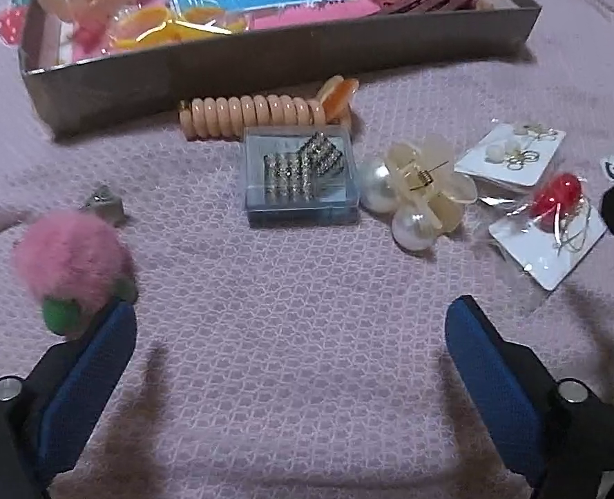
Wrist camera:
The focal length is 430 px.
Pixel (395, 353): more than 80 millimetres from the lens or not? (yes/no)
yes
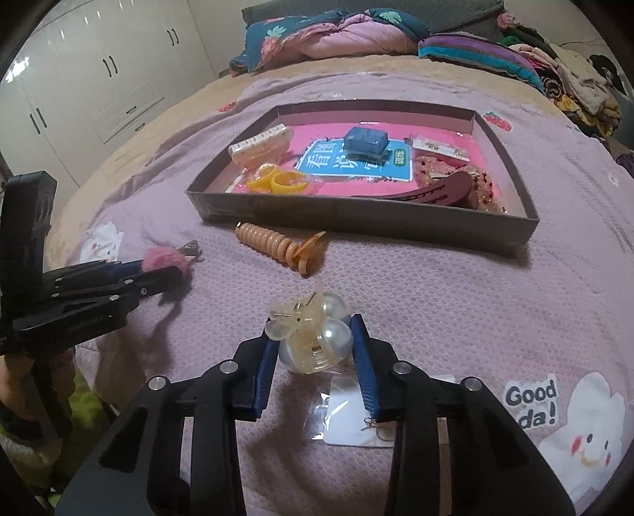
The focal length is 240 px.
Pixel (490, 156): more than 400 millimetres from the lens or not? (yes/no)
no
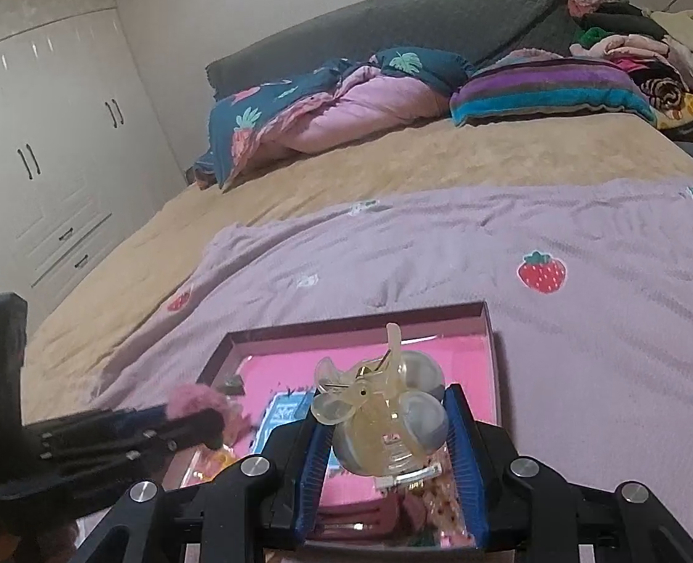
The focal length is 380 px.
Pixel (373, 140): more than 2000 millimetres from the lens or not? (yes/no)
no
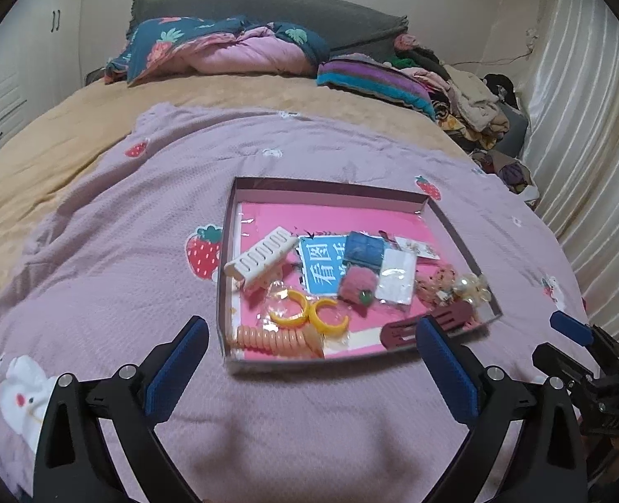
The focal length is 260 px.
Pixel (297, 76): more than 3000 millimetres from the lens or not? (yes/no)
no
